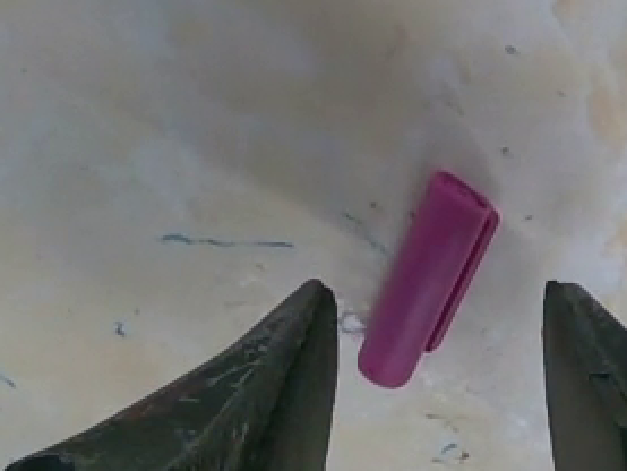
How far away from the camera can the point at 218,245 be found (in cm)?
16.9

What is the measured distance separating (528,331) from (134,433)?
0.093 m

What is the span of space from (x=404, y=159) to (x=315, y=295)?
0.030 meters

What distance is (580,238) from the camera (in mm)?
157

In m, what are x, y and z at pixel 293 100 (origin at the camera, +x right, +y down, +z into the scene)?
(-0.003, -0.023, 0.154)

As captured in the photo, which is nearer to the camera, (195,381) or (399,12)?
(195,381)

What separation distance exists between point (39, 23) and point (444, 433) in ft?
0.351

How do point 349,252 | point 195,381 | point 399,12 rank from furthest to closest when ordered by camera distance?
point 349,252
point 399,12
point 195,381

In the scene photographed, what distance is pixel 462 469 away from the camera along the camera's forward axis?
0.183m

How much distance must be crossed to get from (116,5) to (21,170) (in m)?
0.036

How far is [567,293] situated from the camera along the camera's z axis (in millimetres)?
139

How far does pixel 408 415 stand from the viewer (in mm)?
179

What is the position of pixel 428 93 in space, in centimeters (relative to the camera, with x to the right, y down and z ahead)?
(2.0, -2.4, 15.0)

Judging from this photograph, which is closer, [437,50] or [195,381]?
[195,381]

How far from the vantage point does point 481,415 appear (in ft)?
0.580

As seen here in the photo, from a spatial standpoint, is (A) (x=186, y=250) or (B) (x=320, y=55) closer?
(B) (x=320, y=55)

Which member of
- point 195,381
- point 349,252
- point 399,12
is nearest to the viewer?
point 195,381

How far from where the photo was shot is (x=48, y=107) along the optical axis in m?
0.162

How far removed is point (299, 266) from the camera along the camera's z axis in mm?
168

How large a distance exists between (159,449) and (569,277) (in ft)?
0.313

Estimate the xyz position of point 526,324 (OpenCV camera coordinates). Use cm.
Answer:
(4.1, 1.7, 16.6)

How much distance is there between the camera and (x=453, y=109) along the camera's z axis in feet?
0.493

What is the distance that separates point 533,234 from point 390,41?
43mm
